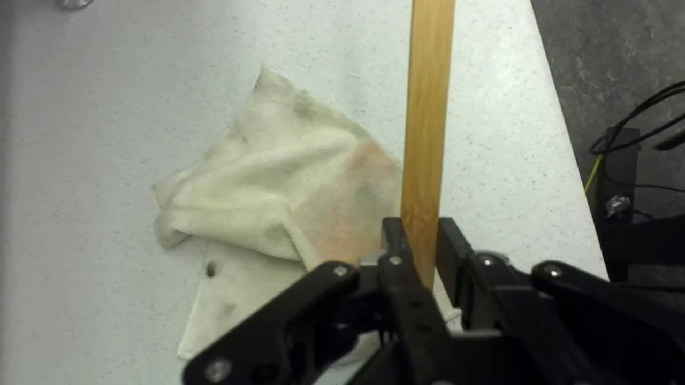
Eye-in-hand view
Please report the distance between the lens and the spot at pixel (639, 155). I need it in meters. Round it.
About 1.01 m
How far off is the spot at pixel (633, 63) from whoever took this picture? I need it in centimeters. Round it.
About 106 cm
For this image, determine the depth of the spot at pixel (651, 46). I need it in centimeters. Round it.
About 105 cm
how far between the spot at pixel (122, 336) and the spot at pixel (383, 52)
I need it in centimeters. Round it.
About 37 cm
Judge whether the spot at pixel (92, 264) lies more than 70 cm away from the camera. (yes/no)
No
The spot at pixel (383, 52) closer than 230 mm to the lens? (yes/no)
No
